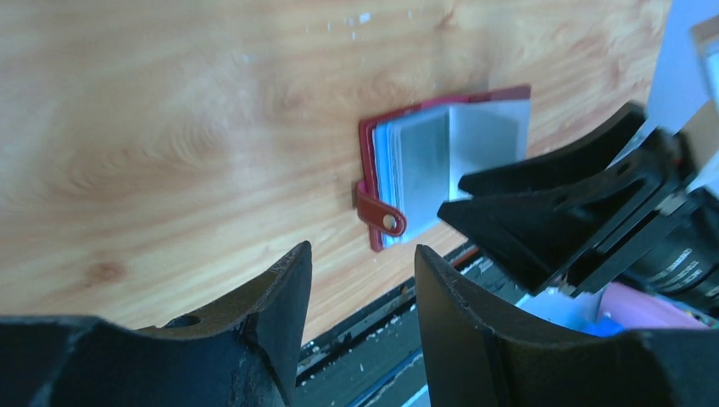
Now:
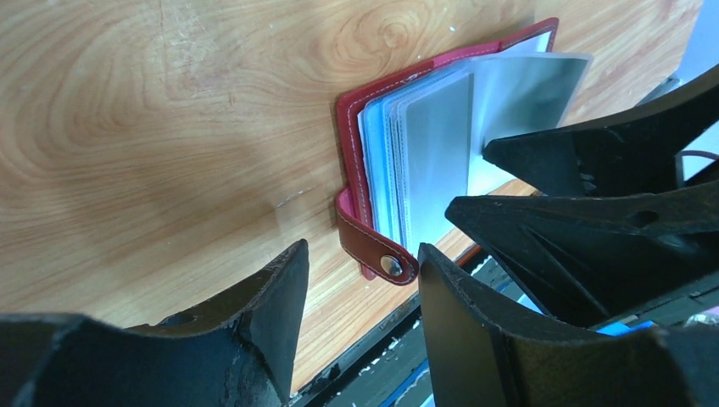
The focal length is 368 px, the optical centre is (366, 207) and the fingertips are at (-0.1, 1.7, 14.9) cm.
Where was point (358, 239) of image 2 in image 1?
[370, 209]
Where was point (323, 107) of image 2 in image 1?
[350, 126]
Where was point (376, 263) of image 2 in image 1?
[380, 222]
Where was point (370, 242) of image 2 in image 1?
[377, 209]
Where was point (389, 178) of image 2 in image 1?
[390, 174]
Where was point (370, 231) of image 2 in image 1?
[377, 201]
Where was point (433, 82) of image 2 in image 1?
[420, 116]
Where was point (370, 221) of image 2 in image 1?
[377, 198]
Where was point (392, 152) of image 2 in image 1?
[392, 157]
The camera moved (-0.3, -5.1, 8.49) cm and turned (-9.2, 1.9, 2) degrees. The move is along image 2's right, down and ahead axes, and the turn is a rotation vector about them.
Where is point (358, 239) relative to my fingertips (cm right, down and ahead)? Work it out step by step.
Match in image 1: (370, 209)
Lens distortion: small
Corrected for the turn = (370, 209) rotated by (9.2, -1.9, -2) degrees = (357, 150)
Shift in y = 150 − 239 = -89 px
Pixels from centre = 150 − 207 = -57 px
Depth = (focal length × move down − pixels from centre × move ahead) / shift = (368 × (-5.1) − (-57) × 8.49) / (-89) = (-1876.8 − (-483.93)) / (-89) = -1392.87 / (-89) = 15.7 cm
Right of the camera = (x − centre x) × depth / focal length = (358 − 366) × 15.7 / 368 = -0.3 cm
Down from the camera = (y − centre y) × depth / focal length = (239 − 207) × 15.7 / 368 = 1.4 cm
From the fingertips = (right, down, depth) − fingertips = (-0.3, 1.4, 15.7) − (-0.1, 1.7, 14.9) = (-0.2, -0.3, 0.8) cm
Between the fingers? maybe
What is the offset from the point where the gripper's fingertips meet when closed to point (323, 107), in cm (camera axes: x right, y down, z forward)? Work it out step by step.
Match in image 1: (350, 126)
Lens distortion: small
Corrected for the turn = (350, 126) rotated by (9.2, -1.9, -2) degrees = (333, 62)
Shift in y = 62 − 107 = -45 px
Pixels from centre = 62 − 207 = -145 px
Depth = (focal length × move down − pixels from centre × move ahead) / shift = (368 × (-5.1) − (-145) × 8.49) / (-45) = (-1876.8 − (-1231.05)) / (-45) = -645.75 / (-45) = 14.3 cm
Right of the camera = (x − centre x) × depth / focal length = (323 − 366) × 14.3 / 368 = -1.7 cm
Down from the camera = (y − centre y) × depth / focal length = (107 − 207) × 14.3 / 368 = -3.9 cm
From the fingertips = (right, down, depth) − fingertips = (-1.7, -3.9, 14.3) − (-0.1, 1.7, 14.9) = (-1.6, -5.6, -0.6) cm
Between the fingers? no
